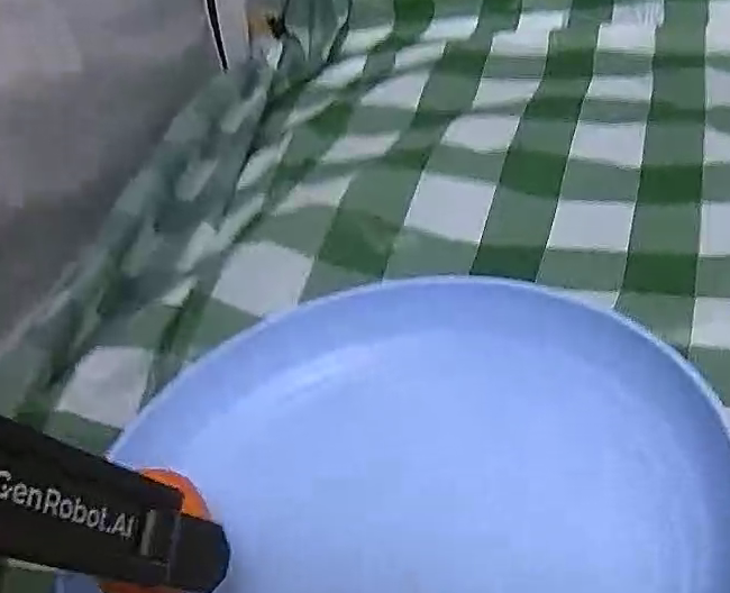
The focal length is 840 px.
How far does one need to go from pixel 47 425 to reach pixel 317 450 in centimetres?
10.5

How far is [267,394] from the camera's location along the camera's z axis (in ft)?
0.931

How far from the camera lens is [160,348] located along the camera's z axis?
31.1cm

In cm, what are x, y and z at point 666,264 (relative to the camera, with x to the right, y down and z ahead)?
(11.3, -1.4, 30.5)

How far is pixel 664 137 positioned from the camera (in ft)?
1.203

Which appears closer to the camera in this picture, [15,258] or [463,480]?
[463,480]

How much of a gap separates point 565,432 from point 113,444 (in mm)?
156

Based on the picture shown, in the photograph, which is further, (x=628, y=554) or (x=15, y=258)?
(x=15, y=258)

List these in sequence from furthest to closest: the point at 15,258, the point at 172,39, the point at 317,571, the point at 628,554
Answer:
the point at 172,39 > the point at 15,258 > the point at 317,571 > the point at 628,554

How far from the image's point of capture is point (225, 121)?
458 millimetres

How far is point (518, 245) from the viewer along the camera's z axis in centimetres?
33.5

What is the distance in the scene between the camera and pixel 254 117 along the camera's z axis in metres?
0.465

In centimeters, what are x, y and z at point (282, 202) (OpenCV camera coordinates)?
(-3.7, -4.2, 37.3)

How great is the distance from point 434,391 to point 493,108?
0.196m

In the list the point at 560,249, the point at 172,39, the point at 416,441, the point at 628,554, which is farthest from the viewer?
the point at 172,39

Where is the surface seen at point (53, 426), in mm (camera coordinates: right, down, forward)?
(-115, 42, 291)

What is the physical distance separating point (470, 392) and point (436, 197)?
0.118m

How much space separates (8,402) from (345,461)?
0.441 feet

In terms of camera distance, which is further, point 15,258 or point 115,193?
point 115,193

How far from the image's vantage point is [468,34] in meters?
0.508

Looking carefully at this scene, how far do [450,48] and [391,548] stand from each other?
34.4 cm

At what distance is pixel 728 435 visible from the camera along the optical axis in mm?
203

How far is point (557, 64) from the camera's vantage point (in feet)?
1.454
